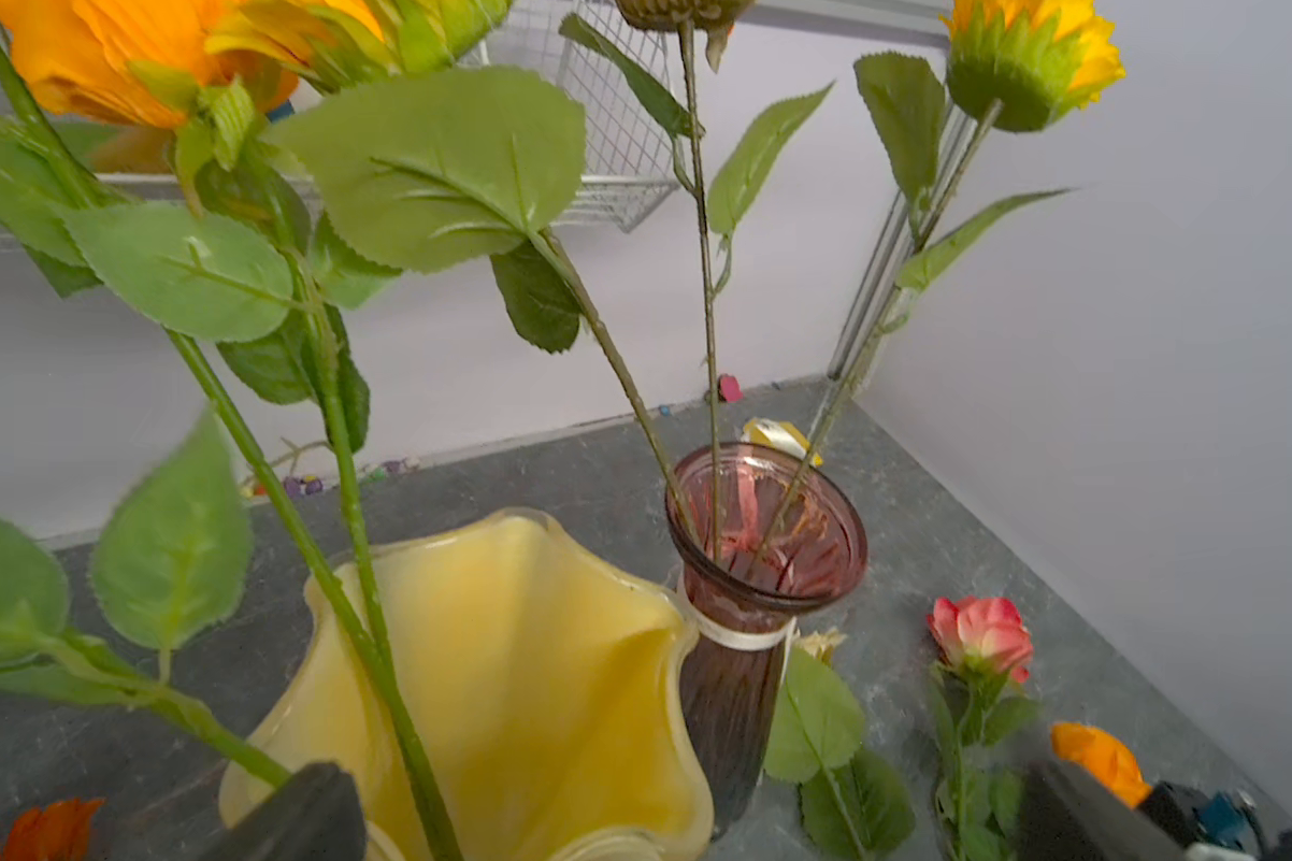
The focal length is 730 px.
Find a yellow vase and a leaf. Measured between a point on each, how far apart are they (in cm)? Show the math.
Yellow vase: pixel (542, 647), depth ≈ 28.6 cm
Leaf: pixel (442, 159), depth ≈ 21.5 cm
Difference across the image ≈ 16.0 cm
Depth difference = 28.6 − 21.5 = 7.1 cm
Total distance = √(difference across the image² + depth difference²) = √(16.0² + 7.1²) = 17.5 cm
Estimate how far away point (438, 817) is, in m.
0.278
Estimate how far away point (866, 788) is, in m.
0.467
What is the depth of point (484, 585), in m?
0.281
